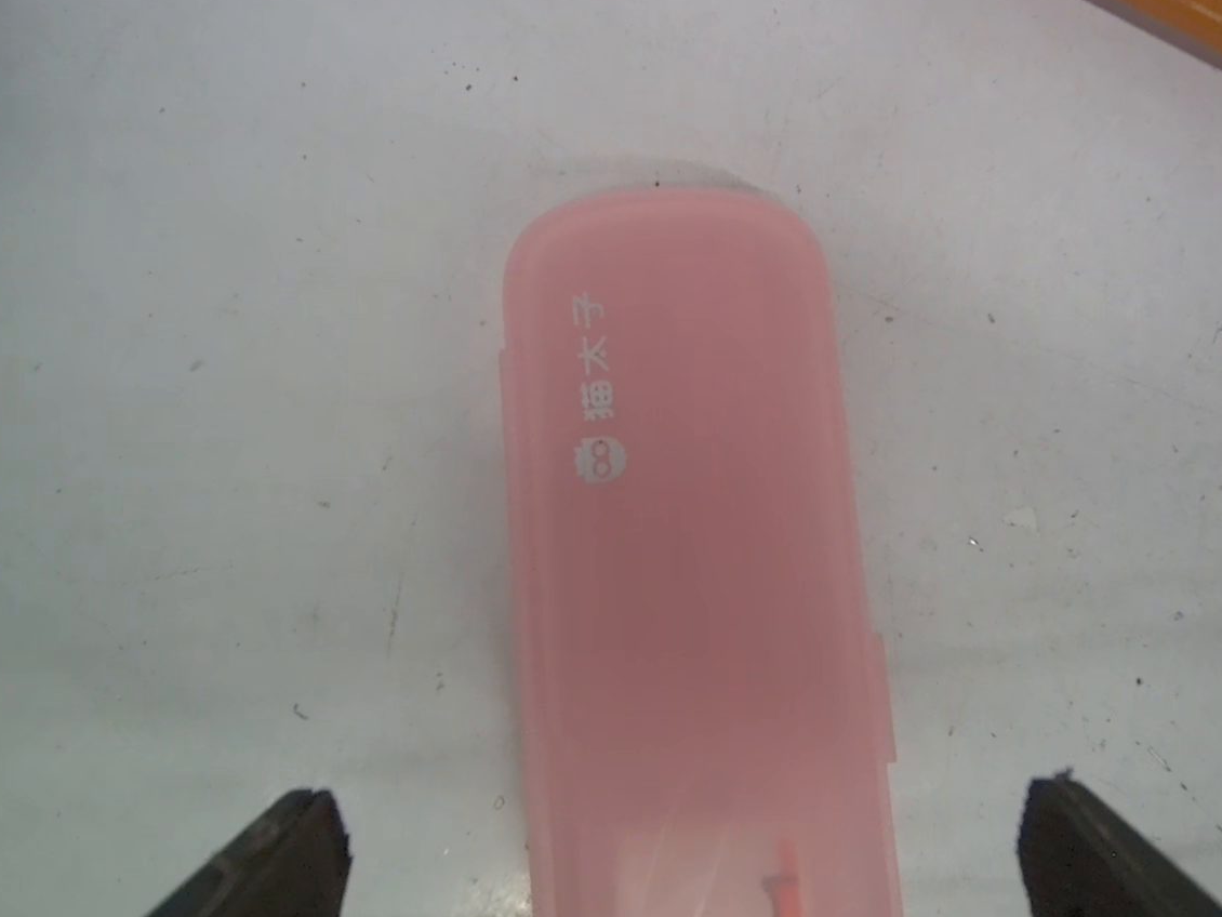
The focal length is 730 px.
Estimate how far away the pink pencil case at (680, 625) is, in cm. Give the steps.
Physical size ≈ 8.0 cm
Edges: (516, 638), (868, 611)
Size in pixels = √((868 - 516)² + (638 - 611)²) = 353 px
Depth = focal length · physical size / size in pixels = 730 · 8.0 / 353 = 16.5 cm
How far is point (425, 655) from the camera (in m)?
0.157
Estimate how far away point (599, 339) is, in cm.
16.1
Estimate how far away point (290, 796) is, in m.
0.091
